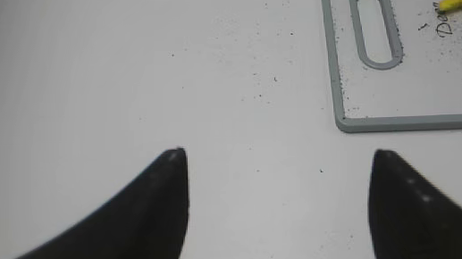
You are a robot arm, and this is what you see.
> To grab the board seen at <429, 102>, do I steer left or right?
Right.
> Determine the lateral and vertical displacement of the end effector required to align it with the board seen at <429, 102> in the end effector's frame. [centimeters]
Right 13.1 centimeters, down 8.7 centimeters.
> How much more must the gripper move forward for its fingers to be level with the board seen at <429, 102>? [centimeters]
Approximately 24.0 centimeters.
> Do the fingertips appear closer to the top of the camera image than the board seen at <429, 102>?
No.
